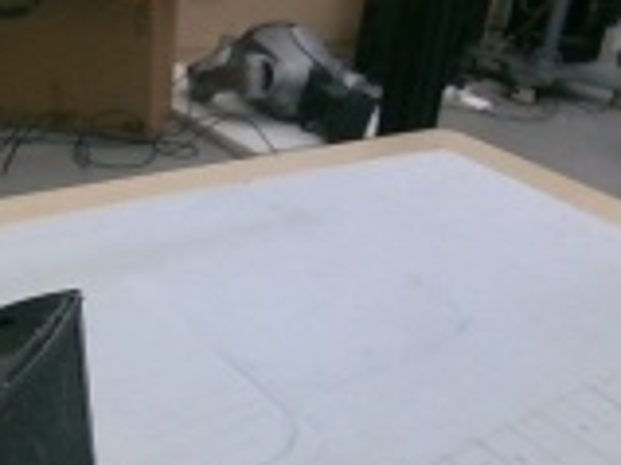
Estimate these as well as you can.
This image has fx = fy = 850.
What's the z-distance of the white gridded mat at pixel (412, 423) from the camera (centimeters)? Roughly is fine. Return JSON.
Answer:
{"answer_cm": 34}
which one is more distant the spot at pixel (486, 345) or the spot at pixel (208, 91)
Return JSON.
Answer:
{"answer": "spot at pixel (208, 91)"}
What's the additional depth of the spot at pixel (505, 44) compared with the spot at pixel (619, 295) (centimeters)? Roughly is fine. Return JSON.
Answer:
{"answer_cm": 310}
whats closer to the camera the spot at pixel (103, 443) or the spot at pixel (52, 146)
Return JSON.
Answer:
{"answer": "spot at pixel (103, 443)"}
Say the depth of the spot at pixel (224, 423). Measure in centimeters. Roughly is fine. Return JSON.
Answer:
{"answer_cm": 33}
